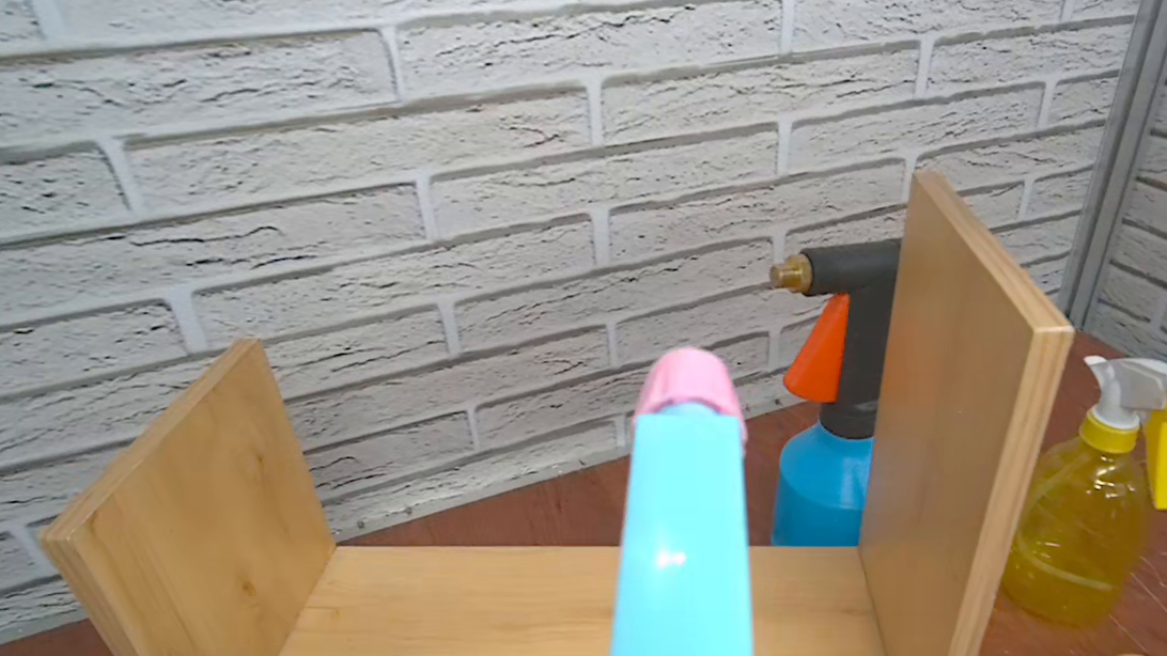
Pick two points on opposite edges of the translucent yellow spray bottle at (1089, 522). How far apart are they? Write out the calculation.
Actual span ~ 18.2 cm
Opposite edges: (1054, 621), (1149, 359)
Span in the image = sqrt((1149 - 1054)**2 + (621 - 359)**2) = 279 px
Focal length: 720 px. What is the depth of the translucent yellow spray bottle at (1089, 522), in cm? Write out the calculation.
Distance = focal length * actual span / span in the image = 720 * 18.2 / 279 = 47.0 cm
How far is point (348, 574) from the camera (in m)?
0.447
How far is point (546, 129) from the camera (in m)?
0.532
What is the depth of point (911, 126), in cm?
66.4
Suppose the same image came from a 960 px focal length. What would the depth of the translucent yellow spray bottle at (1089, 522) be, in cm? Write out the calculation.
Distance = focal length * actual span / span in the image = 960 * 18.2 / 279 = 62.6 cm
